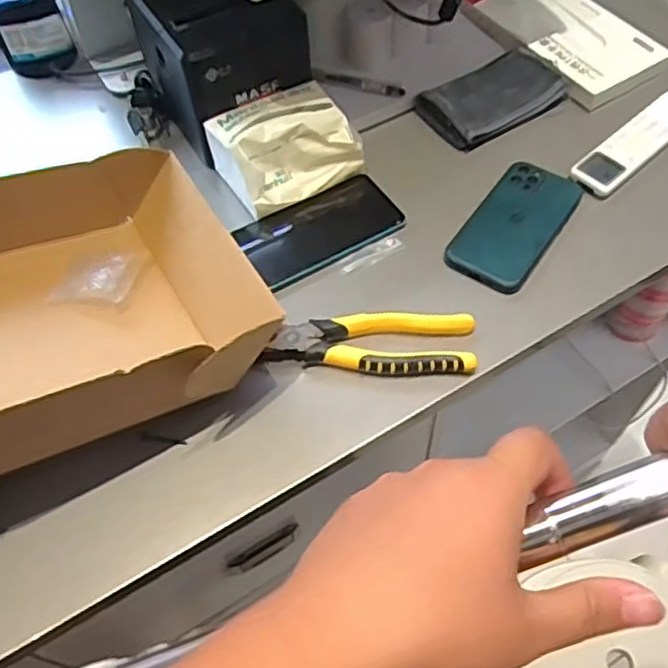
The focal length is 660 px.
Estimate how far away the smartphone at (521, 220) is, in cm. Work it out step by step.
Opposite edges: (550, 171), (475, 280)
Actual size across the view ≈ 12.1 cm
Size in the image = √((550 − 475)² + (280 − 171)²) = 132 px
Distance = focal length × actual size ÷ size in the image = 660 × 12.1 ÷ 132 = 60.5 cm
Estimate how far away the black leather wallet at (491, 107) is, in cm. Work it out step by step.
Opposite edges: (431, 128), (550, 68)
Actual size across the view ≈ 13.9 cm
Size in the image = √((550 − 431)² + (128 − 68)²) = 133 px
Distance = focal length × actual size ÷ size in the image = 660 × 13.9 ÷ 133 = 69.0 cm
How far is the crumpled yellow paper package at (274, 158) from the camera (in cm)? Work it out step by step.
Opposite edges: (219, 176), (349, 121)
Actual size across the view ≈ 13.1 cm
Size in the image = √((349 − 219)² + (176 − 121)²) = 141 px
Distance = focal length × actual size ÷ size in the image = 660 × 13.1 ÷ 141 = 61.3 cm
